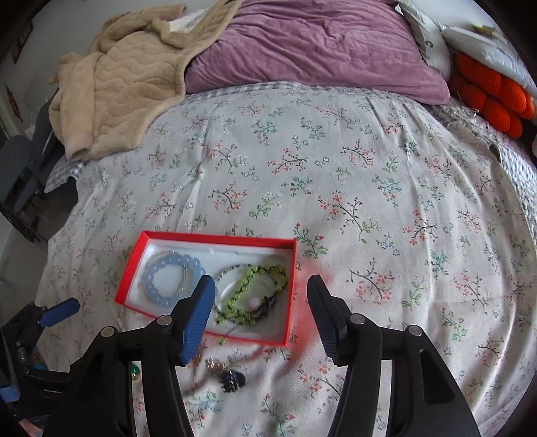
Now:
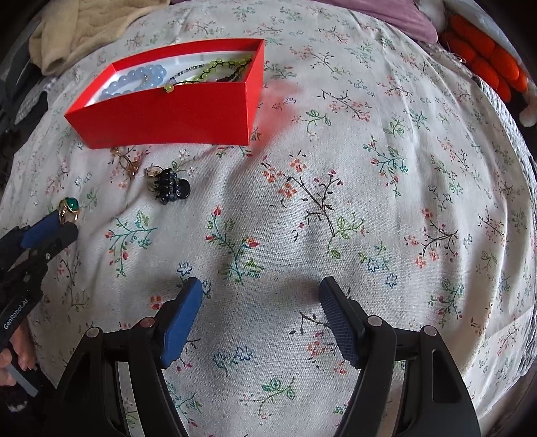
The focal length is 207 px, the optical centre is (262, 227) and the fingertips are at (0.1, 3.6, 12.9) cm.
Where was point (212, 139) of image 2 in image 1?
[258, 341]
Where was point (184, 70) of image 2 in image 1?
[222, 272]
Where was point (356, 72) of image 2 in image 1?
[385, 222]
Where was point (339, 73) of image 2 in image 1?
[368, 230]
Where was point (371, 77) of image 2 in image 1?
[398, 222]
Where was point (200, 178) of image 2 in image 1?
[252, 374]
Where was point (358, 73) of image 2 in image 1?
[386, 223]
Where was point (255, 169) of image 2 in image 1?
[293, 373]
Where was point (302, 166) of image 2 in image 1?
[327, 369]
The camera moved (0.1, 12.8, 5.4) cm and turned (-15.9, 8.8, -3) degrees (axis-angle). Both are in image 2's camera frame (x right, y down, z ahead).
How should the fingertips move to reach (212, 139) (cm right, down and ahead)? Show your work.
Match in image 1: (258, 341)
Lens distortion: too large to triangulate
Estimated depth ~ 14.4 cm
Right of the camera ~ -3.8 cm
Down from the camera ~ -6.7 cm
Offset = (right, down, depth) - fingertips = (-3.8, -6.7, 14.4) - (0.1, 3.6, 12.9) = (-3.9, -10.3, 1.5) cm
Between the fingers? no
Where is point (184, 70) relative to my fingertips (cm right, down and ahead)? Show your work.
Match in image 1: (222, 272)
Lens distortion: too large to triangulate
Estimated depth ~ 13.8 cm
Right of the camera ~ -7.1 cm
Down from the camera ~ -14.2 cm
Offset = (right, down, depth) - fingertips = (-7.1, -14.2, 13.8) - (0.1, 3.6, 12.9) = (-7.2, -17.8, 0.9) cm
Between the fingers? no
